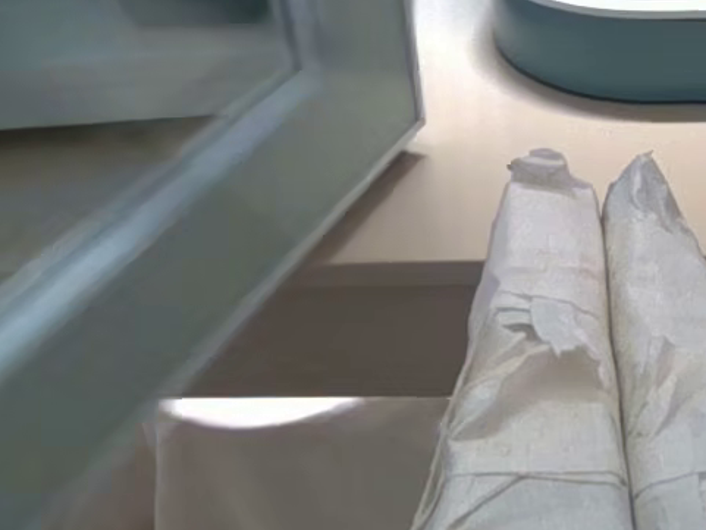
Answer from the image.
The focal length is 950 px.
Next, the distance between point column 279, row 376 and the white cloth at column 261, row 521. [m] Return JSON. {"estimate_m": 0.298}
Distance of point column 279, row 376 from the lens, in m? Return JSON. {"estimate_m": 0.512}
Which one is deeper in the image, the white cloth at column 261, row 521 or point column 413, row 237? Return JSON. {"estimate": "white cloth at column 261, row 521"}
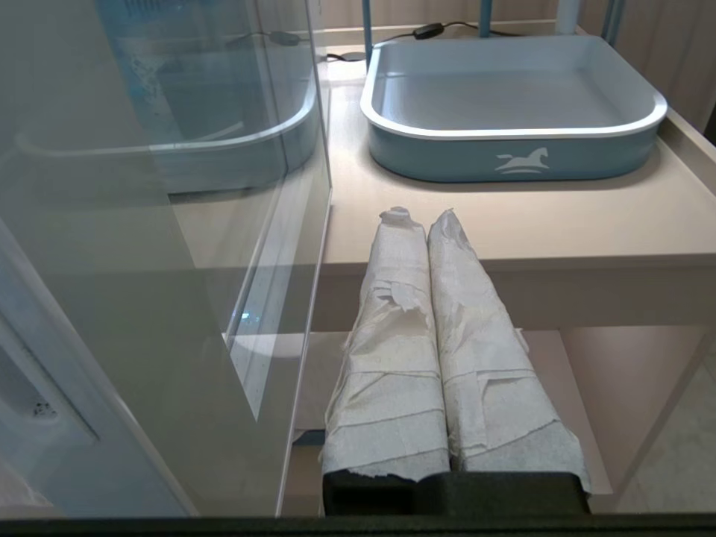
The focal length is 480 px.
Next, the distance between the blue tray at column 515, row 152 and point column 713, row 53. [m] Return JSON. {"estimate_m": 0.764}
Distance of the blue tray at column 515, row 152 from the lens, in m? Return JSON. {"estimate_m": 0.501}
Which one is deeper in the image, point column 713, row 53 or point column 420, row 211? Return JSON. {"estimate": "point column 713, row 53"}
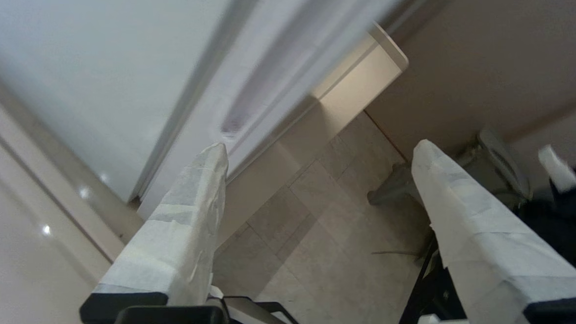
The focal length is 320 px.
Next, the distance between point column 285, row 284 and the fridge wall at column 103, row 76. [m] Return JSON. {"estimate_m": 1.360}
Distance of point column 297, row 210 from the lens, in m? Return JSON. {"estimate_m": 1.638}
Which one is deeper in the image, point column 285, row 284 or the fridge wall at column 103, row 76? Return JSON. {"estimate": "point column 285, row 284"}
